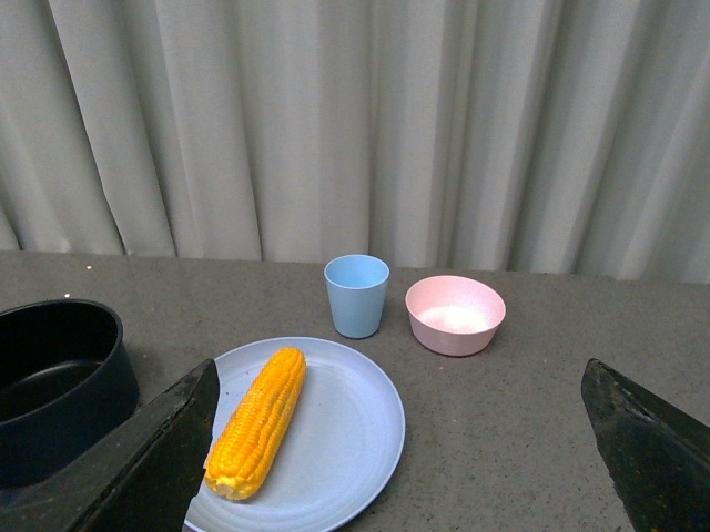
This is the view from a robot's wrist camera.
> i need the depth for the point at [330, 449]
approximately 40.4 cm
> What's the distance from my viewpoint to the point at [639, 65]?
approximately 56.2 cm
> I need to know if the point at [665, 153] is closer than 79 cm to the camera.
yes
> Tell me by how much the point at [679, 196] is farther from the camera than the point at [616, 415].
approximately 52.5 cm
> Quick one: depth of the point at [625, 257]?
approximately 65.7 cm
> Quick one: depth of the point at [159, 178]?
approximately 67.4 cm
